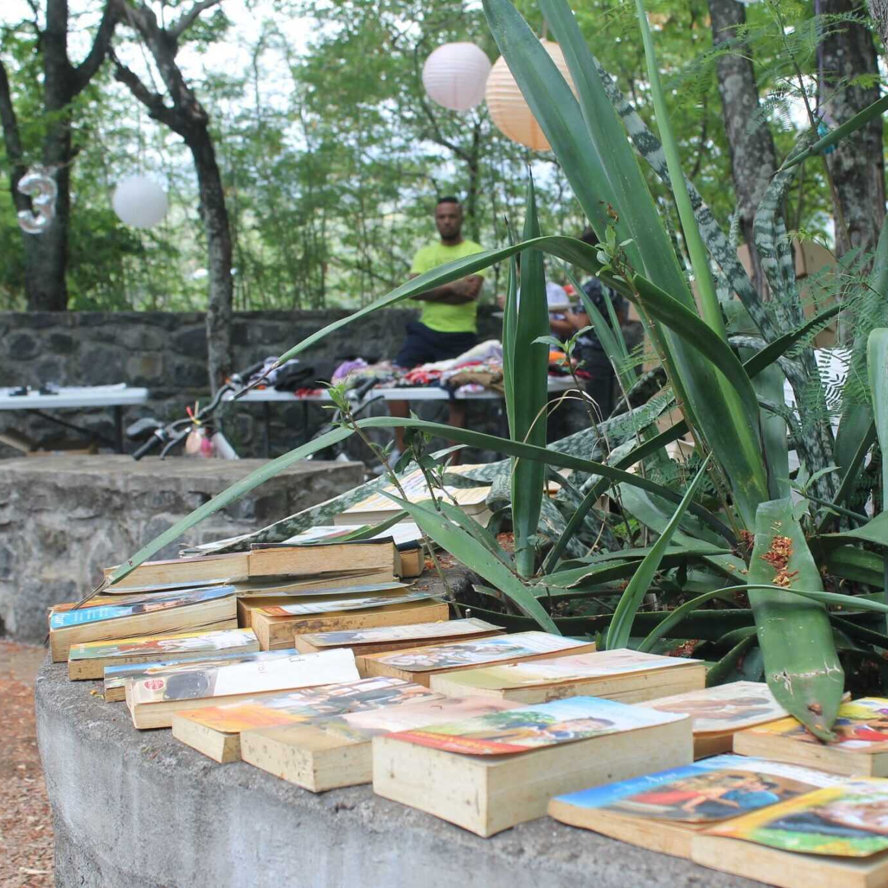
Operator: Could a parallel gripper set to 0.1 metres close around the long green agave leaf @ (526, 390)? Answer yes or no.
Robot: Yes.
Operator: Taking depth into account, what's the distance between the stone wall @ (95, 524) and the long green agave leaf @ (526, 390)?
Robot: About 2.02 metres apart.
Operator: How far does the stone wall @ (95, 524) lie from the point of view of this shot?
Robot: That's 4.19 metres.
